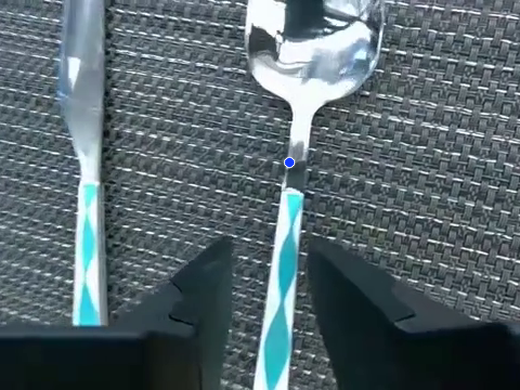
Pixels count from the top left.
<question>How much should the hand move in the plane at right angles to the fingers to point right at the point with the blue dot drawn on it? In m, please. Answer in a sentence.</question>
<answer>The end effector points straight at the point with the blue dot drawn on it after shifting 0.005 meters right and 0.022 meters up.</answer>
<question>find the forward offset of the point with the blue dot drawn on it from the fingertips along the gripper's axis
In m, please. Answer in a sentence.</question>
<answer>Along the tool axis, the point with the blue dot drawn on it sits beyond the tool tip by 0.024 meters.</answer>
